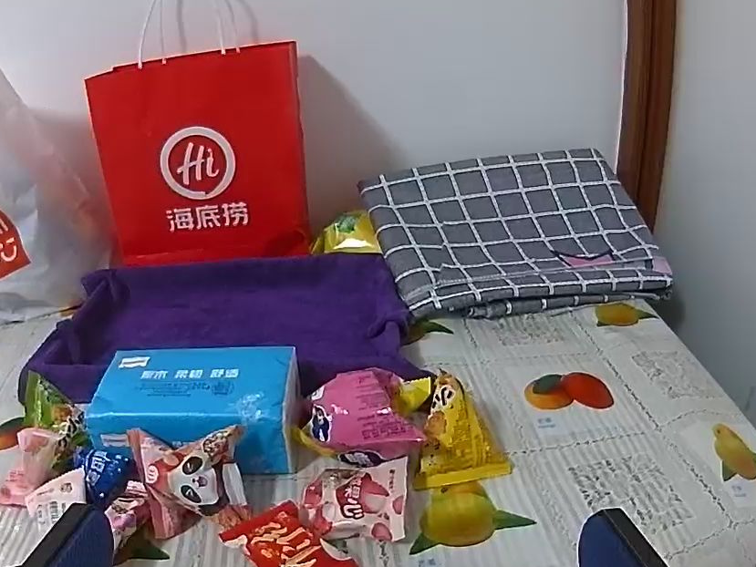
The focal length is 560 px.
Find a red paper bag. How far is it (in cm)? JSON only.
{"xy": [201, 148], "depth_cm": 55.8}
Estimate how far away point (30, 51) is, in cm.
56.1
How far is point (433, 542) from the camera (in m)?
0.34
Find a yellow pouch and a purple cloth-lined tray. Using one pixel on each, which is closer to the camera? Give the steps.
Yellow pouch: pixel (460, 452), depth: about 38.3 cm
Purple cloth-lined tray: pixel (333, 308), depth: about 59.0 cm
Depths: 38.3 < 59.0
Closer: yellow pouch
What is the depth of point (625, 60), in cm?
63.8
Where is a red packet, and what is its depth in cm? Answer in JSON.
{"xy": [297, 563], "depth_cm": 31.2}
